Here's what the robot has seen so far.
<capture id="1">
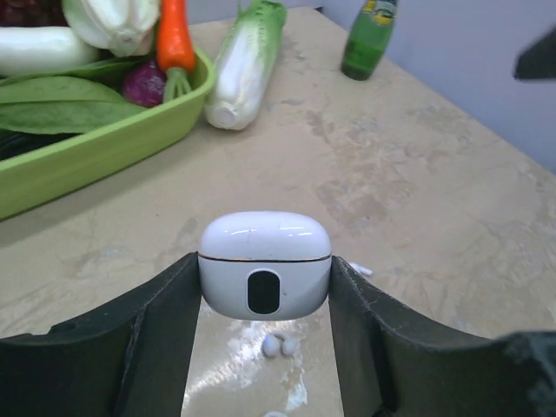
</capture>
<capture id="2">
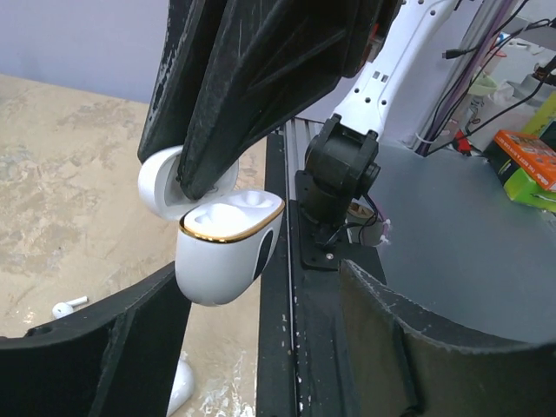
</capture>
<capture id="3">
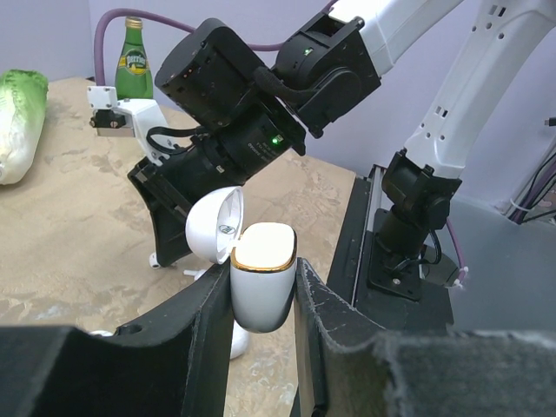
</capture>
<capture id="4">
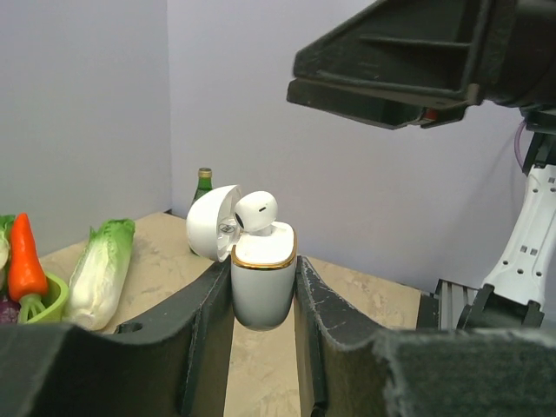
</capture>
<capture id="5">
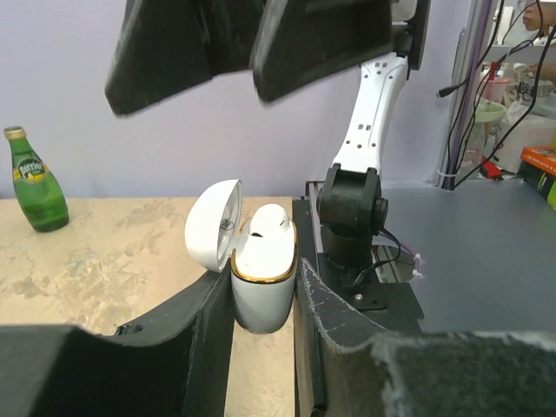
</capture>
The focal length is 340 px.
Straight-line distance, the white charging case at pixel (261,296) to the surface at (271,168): 25.6 in.
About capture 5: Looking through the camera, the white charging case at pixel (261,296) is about 4.4 in away.
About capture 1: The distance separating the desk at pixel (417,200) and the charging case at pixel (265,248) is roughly 14.6 in.
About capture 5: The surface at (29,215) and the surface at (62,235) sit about 2.7 in from each other.
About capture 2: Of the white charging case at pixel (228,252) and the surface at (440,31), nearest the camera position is the white charging case at pixel (228,252).
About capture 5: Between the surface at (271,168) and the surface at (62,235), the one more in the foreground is the surface at (62,235).
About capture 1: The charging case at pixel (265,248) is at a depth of 4.9 in.
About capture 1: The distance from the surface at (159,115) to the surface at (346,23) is 24.2 in.
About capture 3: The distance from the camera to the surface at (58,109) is 25.3 in.
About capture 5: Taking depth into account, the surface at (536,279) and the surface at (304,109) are 19.1 in apart.
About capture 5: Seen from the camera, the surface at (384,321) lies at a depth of 16.2 in.
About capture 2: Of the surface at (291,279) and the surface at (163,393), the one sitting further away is the surface at (291,279).
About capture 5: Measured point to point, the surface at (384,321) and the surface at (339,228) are 5.1 in apart.
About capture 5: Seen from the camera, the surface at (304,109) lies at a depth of 27.0 in.
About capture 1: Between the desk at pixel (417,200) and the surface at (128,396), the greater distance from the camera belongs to the desk at pixel (417,200).
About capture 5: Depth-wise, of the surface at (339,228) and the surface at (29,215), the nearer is the surface at (339,228).
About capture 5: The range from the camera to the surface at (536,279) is 18.6 in.
